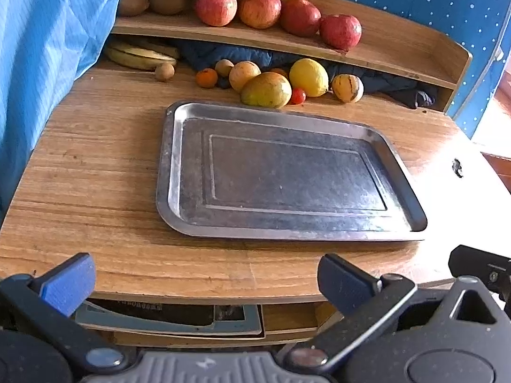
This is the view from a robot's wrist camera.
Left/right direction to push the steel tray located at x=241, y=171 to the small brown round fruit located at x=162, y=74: left.
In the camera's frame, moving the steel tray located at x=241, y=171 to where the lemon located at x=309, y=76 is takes 11.7 centimeters to the right, 14.2 centimeters up and 11.7 centimeters forward.
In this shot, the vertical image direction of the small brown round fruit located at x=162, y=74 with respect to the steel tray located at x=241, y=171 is up.
